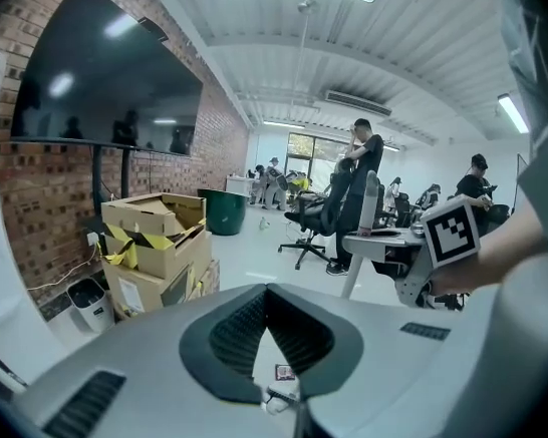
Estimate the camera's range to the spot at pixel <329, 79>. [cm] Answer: Estimated at 218.9cm.
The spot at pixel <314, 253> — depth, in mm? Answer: It's roughly 1963mm from the lens.
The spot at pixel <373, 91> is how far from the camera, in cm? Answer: It's about 218.3cm away.
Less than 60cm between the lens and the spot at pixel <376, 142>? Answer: no
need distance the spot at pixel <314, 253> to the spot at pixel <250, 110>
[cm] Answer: approx 454.4cm
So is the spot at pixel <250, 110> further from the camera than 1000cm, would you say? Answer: no
